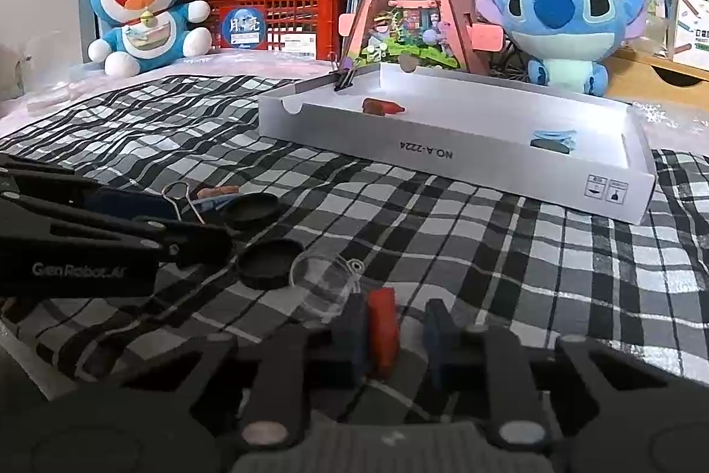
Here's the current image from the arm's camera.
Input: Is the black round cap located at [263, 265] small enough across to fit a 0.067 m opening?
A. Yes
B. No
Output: A.
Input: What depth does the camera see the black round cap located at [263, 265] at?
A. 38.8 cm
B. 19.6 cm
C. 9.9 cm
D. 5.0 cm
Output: B.
